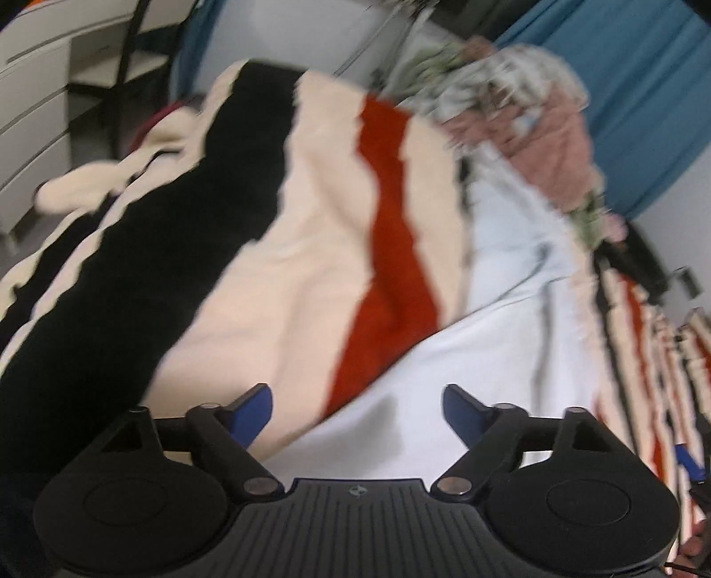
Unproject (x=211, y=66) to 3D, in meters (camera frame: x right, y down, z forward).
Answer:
(-0.777, -1.275, 1.258)

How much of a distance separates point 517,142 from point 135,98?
1.88 m

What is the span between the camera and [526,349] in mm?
349

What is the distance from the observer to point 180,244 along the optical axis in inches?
8.23

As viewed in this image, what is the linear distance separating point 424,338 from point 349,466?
5.23 inches

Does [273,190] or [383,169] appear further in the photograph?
[383,169]

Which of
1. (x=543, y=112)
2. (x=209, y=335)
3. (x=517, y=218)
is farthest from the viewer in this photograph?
(x=543, y=112)

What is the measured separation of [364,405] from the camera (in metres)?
0.23

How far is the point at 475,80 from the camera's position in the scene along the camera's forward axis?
0.93m

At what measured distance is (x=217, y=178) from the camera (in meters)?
0.26

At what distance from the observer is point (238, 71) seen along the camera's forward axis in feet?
1.17

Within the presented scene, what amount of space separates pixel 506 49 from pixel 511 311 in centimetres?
117.6

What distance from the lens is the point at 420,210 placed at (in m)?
0.41

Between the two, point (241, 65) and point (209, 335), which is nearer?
point (209, 335)

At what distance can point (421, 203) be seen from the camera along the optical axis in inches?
16.49

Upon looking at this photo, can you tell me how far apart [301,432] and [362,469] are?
48 mm

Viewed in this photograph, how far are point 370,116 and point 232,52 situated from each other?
1.42 meters

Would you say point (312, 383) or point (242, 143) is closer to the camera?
point (312, 383)

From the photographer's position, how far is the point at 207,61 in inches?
48.69

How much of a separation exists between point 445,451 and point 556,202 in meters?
1.24

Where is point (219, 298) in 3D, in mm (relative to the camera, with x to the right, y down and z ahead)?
(-98, -7, 219)

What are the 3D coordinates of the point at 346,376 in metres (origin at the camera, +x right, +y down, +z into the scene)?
(-0.009, 0.049, 0.238)

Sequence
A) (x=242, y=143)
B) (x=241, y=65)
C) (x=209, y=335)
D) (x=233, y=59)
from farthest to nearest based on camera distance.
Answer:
(x=233, y=59) → (x=241, y=65) → (x=242, y=143) → (x=209, y=335)
